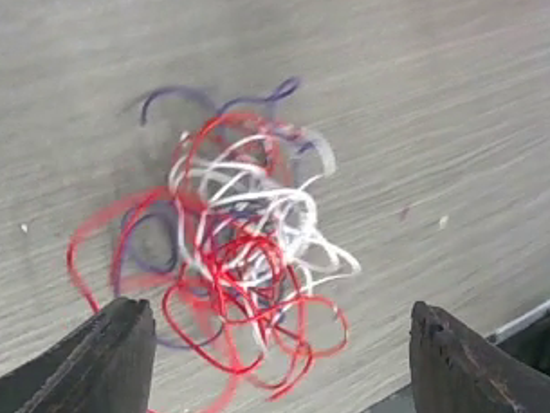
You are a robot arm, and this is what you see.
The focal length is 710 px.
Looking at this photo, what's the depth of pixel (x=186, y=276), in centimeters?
33.8
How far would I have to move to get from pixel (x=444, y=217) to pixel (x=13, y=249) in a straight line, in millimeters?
256
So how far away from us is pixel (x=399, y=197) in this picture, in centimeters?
41.0
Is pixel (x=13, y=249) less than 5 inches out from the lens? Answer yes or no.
no
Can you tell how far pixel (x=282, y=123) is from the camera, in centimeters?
35.4
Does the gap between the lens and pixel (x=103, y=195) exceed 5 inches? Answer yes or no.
yes
